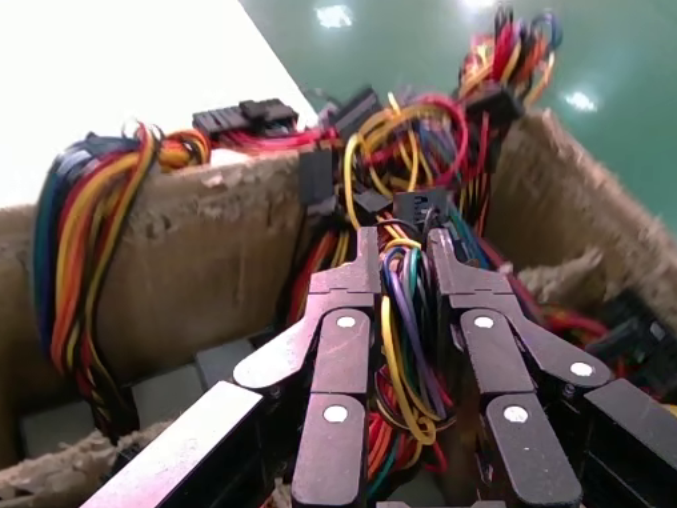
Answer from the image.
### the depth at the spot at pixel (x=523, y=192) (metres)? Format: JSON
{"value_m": 0.292}

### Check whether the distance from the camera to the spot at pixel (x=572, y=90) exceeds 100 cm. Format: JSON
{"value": true}

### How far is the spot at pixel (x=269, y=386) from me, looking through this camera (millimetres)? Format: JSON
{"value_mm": 98}

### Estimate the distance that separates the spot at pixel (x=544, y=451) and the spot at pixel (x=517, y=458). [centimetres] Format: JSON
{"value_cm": 0.4}

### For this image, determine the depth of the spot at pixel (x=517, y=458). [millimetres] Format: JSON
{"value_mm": 79}

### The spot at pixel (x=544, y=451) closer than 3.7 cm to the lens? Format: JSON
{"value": false}

